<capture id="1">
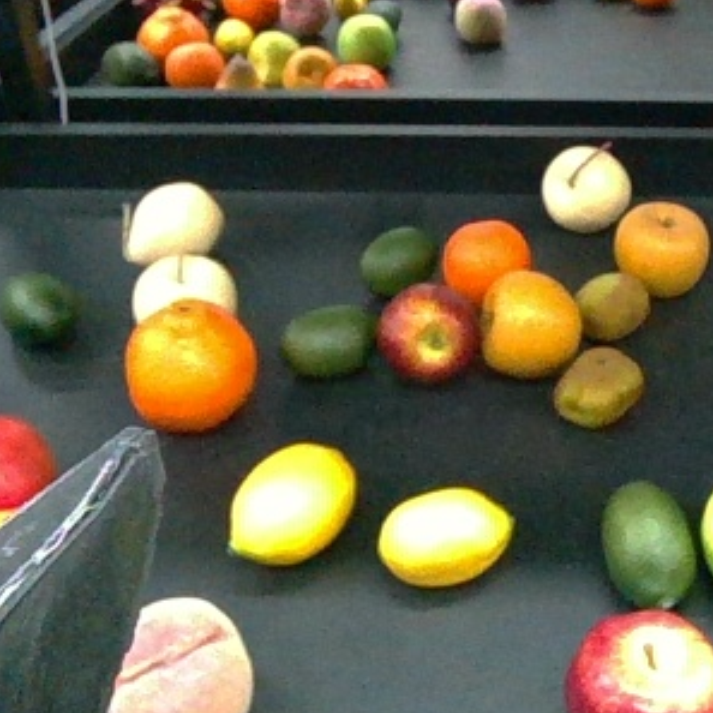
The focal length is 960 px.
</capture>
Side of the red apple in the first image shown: right.
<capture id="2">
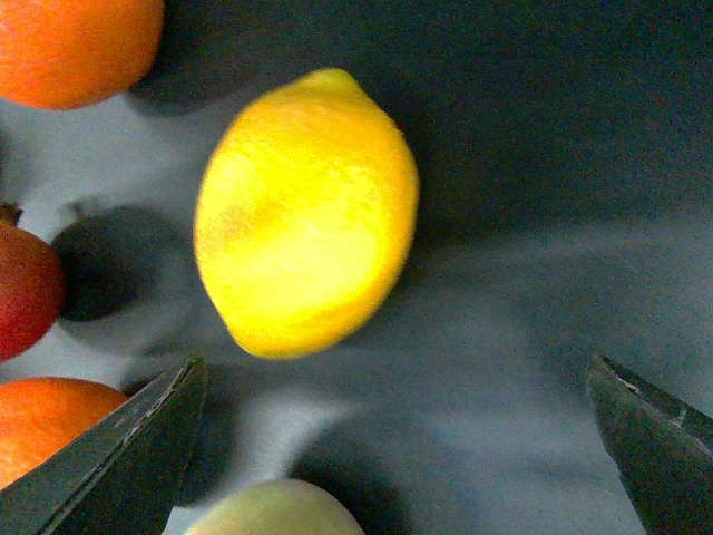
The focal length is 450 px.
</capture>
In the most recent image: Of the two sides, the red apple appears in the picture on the left.
